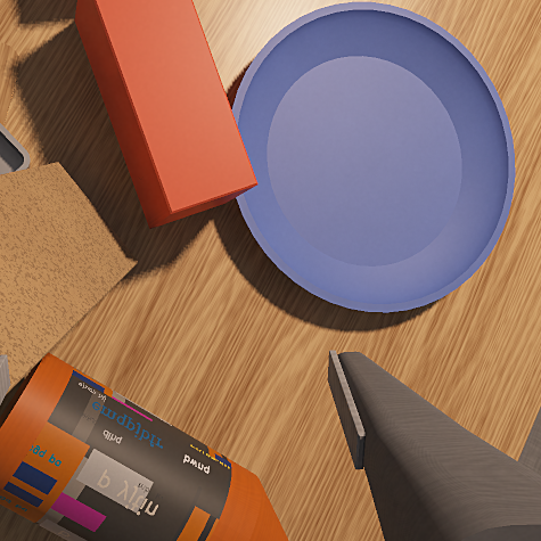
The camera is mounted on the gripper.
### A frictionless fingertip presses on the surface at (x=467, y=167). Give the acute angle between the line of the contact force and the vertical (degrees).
24°

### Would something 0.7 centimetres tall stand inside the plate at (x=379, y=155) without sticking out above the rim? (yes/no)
Yes

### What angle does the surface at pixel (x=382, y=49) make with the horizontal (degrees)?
26°

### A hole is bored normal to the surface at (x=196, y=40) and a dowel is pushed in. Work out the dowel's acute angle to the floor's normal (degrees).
0°

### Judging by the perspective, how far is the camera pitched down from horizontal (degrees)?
71°

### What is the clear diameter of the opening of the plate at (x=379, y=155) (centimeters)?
16.9 centimetres

